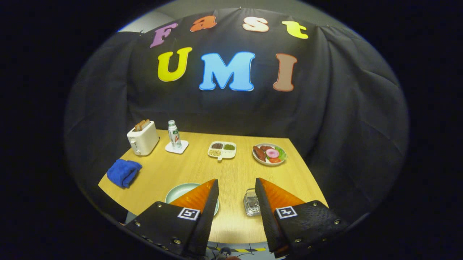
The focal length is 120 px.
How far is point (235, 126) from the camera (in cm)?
85.2
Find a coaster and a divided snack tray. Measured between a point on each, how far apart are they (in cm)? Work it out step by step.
Coaster: at (169, 148), depth ≈ 66.9 cm
Divided snack tray: at (221, 152), depth ≈ 67.6 cm
Offset across the image ≈ 33.5 cm
Depth offset = 67.6 - 66.9 = 0.7 cm
Total distance = sqrt(offset across the image^2 + depth offset^2) = sqrt(33.5^2 + 0.7^2) = 33.5 cm
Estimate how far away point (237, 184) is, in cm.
47.1
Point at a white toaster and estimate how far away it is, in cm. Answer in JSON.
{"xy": [143, 139], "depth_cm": 54.1}
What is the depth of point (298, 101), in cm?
71.0
